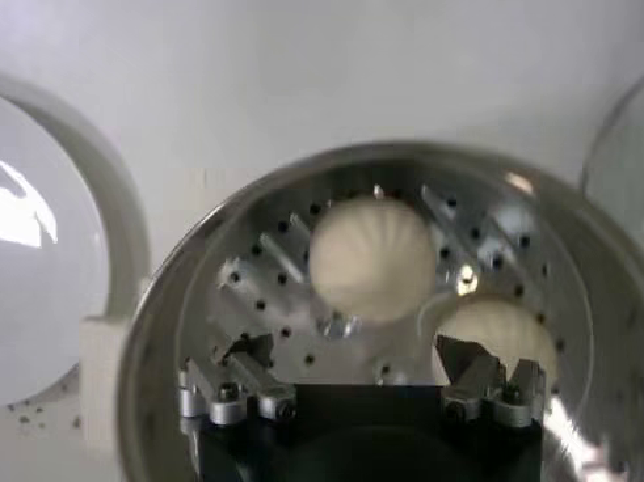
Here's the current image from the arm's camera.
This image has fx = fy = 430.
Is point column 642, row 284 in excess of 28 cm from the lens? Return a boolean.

False

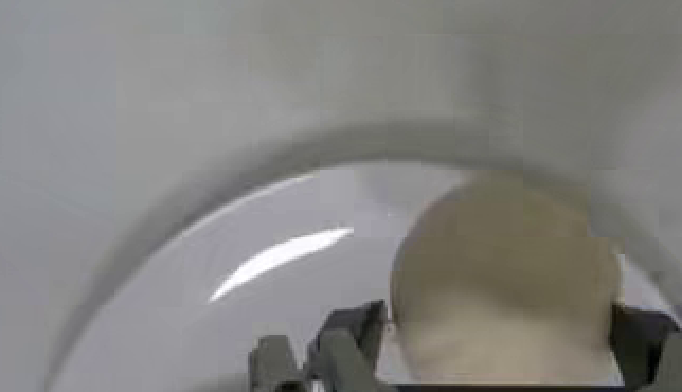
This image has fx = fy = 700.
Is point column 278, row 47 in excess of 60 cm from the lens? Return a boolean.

False

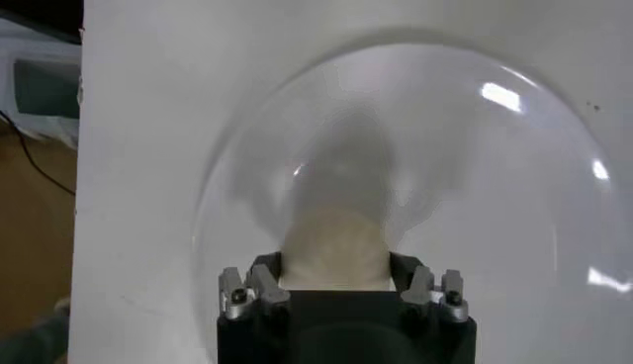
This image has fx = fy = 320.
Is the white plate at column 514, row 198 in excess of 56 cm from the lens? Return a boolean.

False

